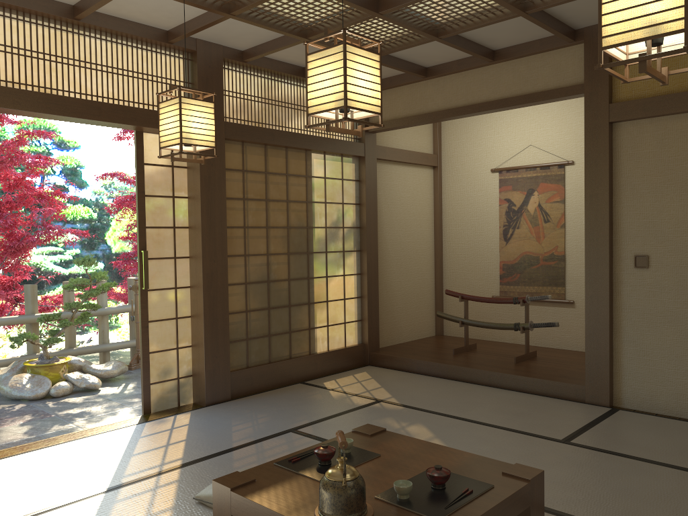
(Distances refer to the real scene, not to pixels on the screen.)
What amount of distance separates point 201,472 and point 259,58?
351 centimetres

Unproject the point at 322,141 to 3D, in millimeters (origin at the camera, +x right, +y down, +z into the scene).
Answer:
(-208, -1147, 5862)

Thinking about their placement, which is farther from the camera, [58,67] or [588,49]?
[588,49]

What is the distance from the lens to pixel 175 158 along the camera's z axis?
317 centimetres

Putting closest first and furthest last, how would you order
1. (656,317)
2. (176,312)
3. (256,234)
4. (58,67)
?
(58,67)
(656,317)
(176,312)
(256,234)

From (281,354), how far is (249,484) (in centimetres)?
314

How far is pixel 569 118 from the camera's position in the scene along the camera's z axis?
20.5 ft

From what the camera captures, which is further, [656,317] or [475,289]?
[475,289]

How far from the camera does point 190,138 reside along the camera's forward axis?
3.12m

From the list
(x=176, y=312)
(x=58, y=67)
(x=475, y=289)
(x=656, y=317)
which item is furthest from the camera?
(x=475, y=289)

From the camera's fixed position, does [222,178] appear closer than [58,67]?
No

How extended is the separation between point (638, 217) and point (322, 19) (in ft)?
9.28

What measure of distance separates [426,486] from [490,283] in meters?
4.79

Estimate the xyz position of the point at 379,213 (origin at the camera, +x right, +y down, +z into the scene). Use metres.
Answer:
(0.40, -0.50, 6.62)

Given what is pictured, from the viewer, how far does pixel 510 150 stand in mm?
6725

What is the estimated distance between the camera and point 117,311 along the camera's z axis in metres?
7.13

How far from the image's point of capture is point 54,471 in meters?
3.54

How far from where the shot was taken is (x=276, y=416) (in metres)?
4.58

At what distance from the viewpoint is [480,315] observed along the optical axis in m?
7.06

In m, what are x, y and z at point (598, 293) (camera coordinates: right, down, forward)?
(2.01, 0.28, 4.70)

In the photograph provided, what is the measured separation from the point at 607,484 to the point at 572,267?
134 inches

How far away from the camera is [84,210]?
409 inches

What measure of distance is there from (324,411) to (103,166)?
7.70 m
